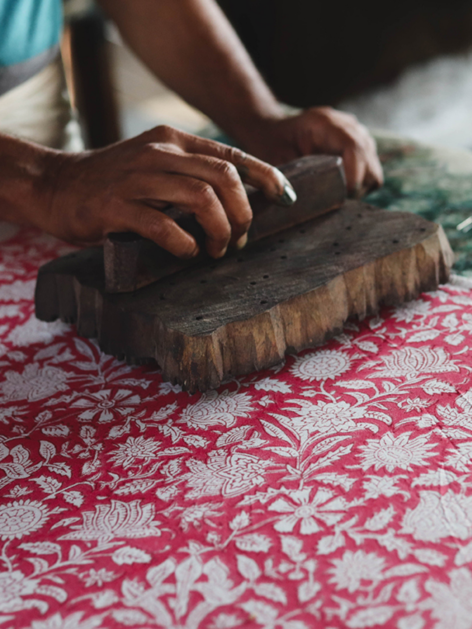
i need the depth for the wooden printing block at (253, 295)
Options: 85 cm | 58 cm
58 cm
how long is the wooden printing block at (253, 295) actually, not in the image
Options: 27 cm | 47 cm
27 cm
